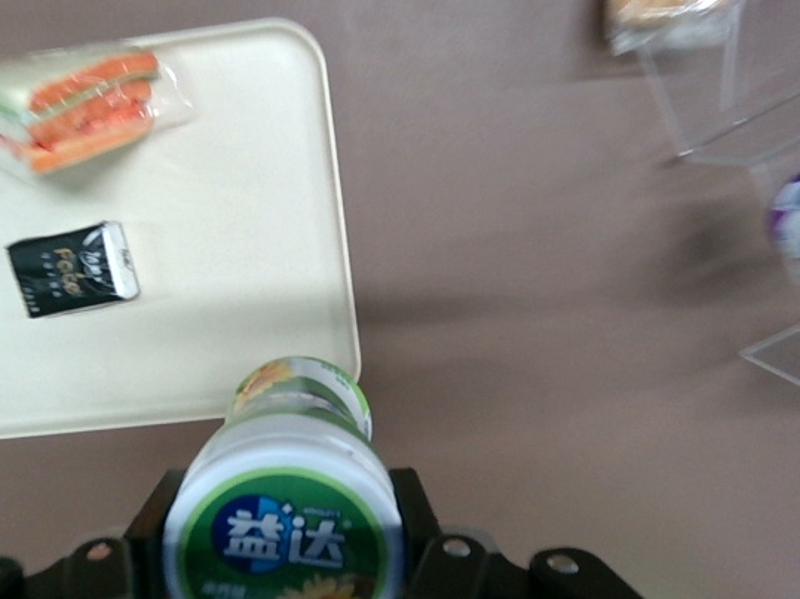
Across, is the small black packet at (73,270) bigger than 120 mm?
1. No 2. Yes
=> 1
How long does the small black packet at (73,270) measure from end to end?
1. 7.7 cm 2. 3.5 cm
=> 1
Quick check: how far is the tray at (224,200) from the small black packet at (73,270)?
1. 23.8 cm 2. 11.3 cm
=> 2
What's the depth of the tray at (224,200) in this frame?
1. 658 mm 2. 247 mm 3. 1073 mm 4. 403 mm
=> 4
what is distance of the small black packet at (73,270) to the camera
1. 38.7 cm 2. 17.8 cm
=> 1
